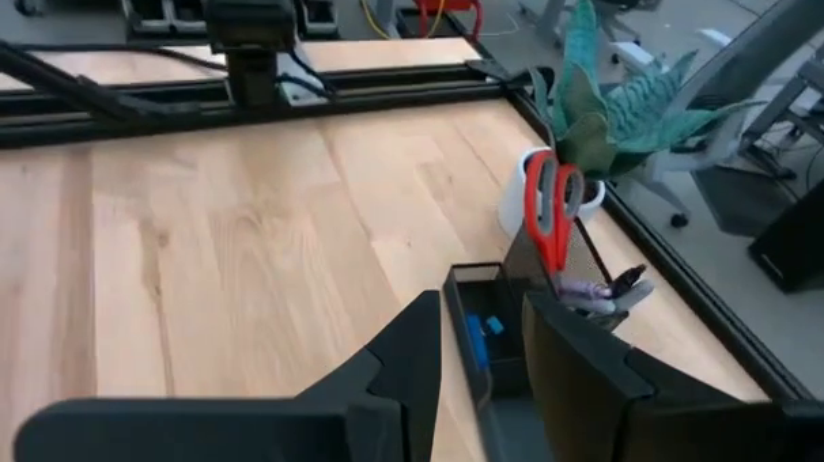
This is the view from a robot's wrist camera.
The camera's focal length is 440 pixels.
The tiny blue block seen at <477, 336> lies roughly 287mm from the fingertips.
